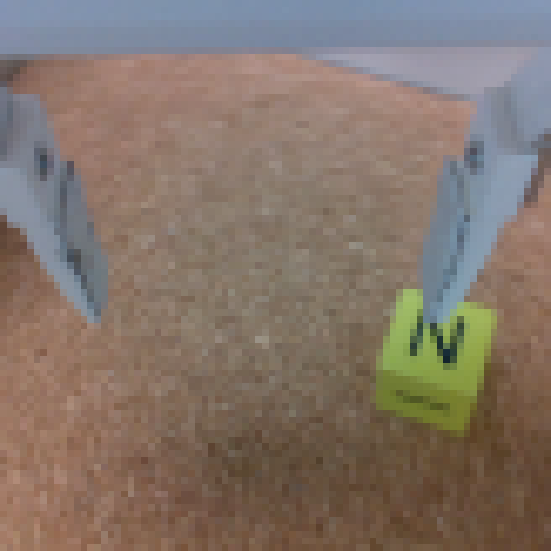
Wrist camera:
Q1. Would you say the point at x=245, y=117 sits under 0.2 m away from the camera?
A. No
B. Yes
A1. A. No

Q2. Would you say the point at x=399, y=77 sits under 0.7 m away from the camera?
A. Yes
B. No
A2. A. Yes

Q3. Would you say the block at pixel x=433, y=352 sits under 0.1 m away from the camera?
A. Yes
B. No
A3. B. No

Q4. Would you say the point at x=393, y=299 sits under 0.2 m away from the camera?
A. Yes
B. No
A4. B. No

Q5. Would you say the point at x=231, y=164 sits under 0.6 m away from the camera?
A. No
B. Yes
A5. B. Yes

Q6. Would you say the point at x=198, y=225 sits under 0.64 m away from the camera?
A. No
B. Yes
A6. B. Yes

